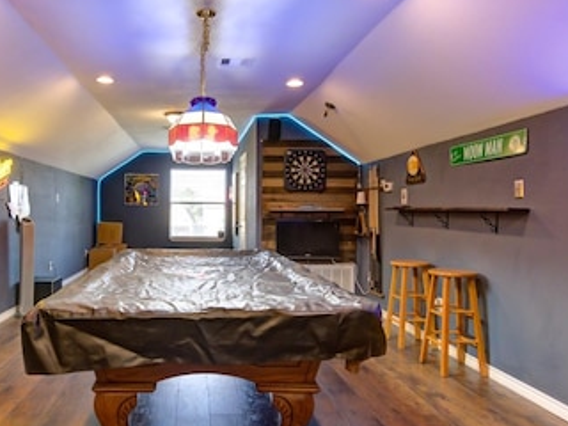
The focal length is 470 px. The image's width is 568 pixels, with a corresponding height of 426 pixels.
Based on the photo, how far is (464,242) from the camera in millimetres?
4395

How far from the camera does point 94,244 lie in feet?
30.4

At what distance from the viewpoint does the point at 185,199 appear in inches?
393

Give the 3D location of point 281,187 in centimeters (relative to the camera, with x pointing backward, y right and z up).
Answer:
(-668, -10, 36)

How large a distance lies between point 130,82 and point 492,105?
10.5 feet

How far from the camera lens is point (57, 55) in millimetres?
3627

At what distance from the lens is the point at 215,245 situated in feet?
33.5

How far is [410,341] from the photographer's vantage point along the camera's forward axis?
4.99m

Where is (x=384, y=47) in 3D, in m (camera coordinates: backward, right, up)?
(-3.74, 0.71, 1.26)

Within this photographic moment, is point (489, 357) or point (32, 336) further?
point (489, 357)

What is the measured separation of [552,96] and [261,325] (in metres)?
2.49

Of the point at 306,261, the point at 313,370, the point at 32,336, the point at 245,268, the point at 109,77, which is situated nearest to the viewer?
the point at 32,336

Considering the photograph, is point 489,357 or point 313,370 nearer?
point 313,370

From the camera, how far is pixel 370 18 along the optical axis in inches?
133

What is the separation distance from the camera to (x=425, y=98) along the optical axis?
4.17m

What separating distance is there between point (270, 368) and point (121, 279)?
1.20m

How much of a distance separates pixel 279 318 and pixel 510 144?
261 centimetres

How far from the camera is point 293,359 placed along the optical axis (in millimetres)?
2036

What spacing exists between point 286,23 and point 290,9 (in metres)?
0.24

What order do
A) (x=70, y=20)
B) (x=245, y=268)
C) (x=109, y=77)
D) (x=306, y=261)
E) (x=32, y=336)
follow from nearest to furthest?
1. (x=32, y=336)
2. (x=70, y=20)
3. (x=245, y=268)
4. (x=109, y=77)
5. (x=306, y=261)

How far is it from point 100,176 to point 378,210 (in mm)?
6007

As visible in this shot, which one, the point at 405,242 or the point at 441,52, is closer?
the point at 441,52
